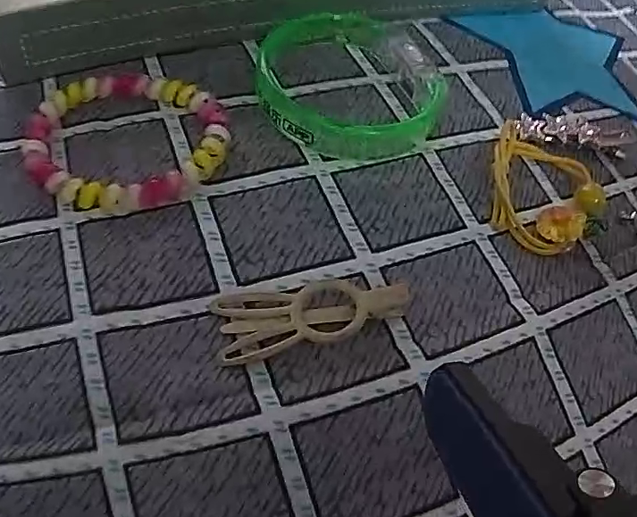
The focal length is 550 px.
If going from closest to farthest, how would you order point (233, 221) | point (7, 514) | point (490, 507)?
point (490, 507)
point (7, 514)
point (233, 221)

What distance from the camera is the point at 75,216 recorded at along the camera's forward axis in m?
0.16

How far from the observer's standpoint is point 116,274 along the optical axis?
153 millimetres

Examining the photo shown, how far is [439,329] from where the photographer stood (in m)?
0.16

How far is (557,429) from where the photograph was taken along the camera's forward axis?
149 mm

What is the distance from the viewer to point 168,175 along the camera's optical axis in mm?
165

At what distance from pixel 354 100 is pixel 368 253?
0.230 ft

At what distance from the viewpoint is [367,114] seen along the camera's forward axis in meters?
0.21

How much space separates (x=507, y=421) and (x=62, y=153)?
0.16 metres

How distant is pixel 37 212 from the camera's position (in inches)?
6.25

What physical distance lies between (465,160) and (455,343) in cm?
7.5

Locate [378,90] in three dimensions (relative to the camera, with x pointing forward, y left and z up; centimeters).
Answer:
(21.4, -2.6, 6.6)

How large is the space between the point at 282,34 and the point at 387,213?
0.09 meters

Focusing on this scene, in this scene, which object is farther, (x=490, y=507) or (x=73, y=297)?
(x=73, y=297)

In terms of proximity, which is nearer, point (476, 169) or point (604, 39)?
point (476, 169)

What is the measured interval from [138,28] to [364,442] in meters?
0.17

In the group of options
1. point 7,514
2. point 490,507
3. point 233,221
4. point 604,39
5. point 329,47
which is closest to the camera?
point 490,507

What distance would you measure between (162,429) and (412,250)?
0.09 metres

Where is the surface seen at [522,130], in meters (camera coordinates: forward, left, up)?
(0.211, -0.085, 0.049)

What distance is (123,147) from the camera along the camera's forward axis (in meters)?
0.18

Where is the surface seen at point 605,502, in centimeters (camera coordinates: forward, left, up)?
(7.1, -4.6, -3.7)

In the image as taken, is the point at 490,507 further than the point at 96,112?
No

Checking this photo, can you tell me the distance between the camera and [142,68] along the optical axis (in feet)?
0.66
